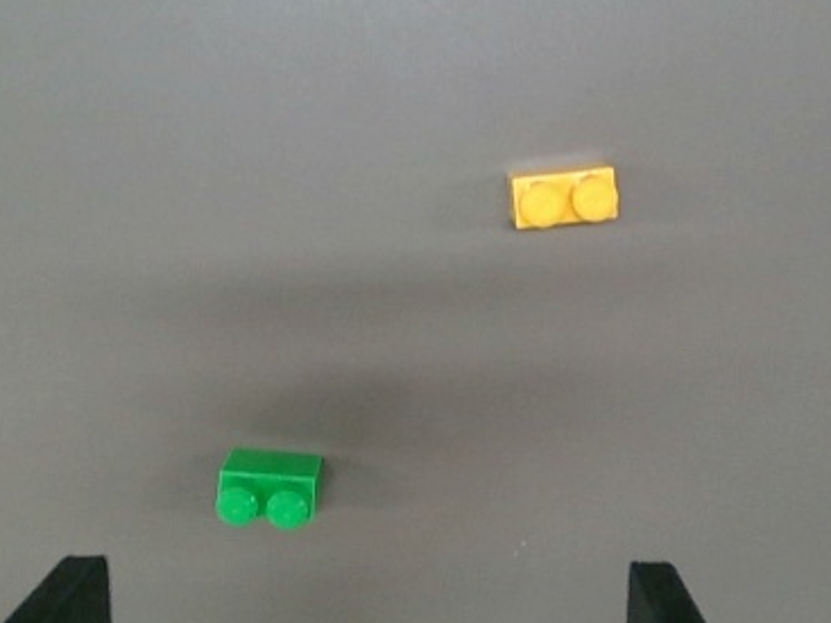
> From the camera's view, is it untrue that the green brick at (263, 481) is not to the right of the yellow block at (560, 198)? Return JSON.
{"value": "no"}
> If paper is unrolled rightward across the image from beyond both, which of the yellow block at (560, 198) or the green brick at (263, 481) vanishes under it first? Return JSON.
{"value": "the green brick"}
